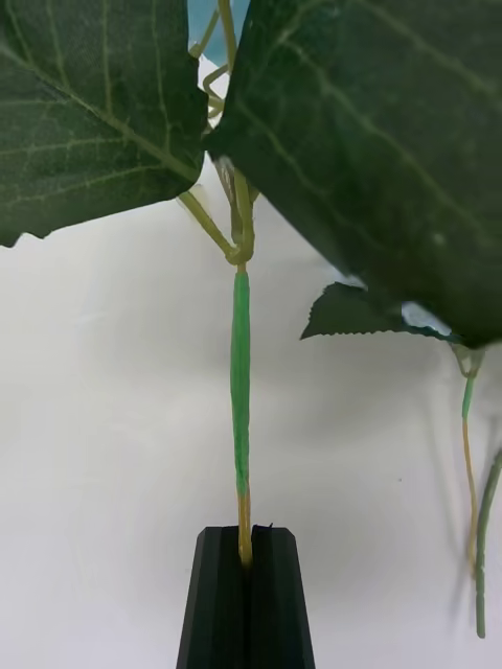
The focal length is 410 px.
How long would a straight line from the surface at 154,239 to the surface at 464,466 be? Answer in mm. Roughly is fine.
Around 266mm.
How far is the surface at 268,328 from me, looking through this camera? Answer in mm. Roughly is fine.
Around 259mm.
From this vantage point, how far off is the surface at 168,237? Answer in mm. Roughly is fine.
Around 242mm.
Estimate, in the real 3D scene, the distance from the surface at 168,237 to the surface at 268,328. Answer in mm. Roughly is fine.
Around 82mm.
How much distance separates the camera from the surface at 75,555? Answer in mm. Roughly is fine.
Around 261mm.
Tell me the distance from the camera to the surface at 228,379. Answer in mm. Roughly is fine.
Around 259mm.
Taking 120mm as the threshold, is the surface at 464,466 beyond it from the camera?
Yes.
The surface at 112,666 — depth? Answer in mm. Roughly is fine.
Around 276mm.
